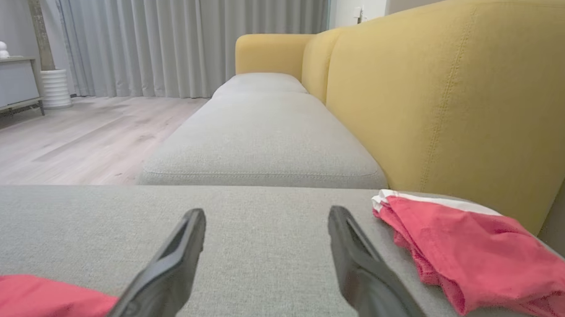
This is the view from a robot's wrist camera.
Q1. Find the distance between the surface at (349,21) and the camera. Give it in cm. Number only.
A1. 256.5

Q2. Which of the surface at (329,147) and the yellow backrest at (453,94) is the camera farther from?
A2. surface at (329,147)

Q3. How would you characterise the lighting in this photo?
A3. Bright and even

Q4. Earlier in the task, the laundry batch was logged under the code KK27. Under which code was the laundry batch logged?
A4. The laundry batch was logged under the code KK27.

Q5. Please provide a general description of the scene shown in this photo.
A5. The photo shows an indoor room viewed from just above a sofa with grey seats and a yellow back. Red fabric lies on the seat, including a crumpled piece with a white edge on the right, and two dark gripper fingers extend into the view from below. Grey curtains, a pale floor and part of a cabinet are visible in the background.

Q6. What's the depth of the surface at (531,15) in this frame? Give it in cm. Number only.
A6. 52.8

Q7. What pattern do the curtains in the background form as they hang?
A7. Vertical folds

